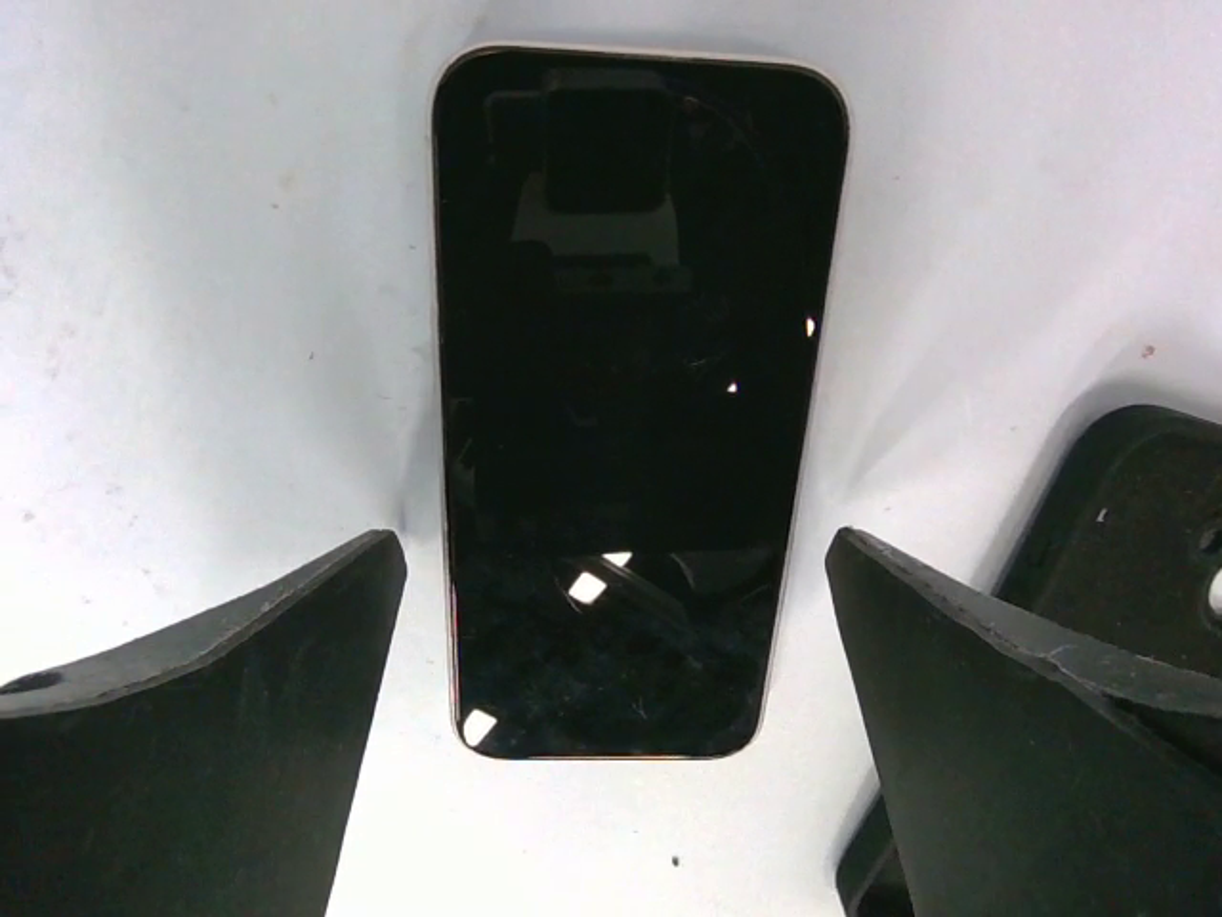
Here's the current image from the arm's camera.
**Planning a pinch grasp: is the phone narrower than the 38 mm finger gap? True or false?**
false

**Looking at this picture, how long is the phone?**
146 mm

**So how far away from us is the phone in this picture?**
144 mm

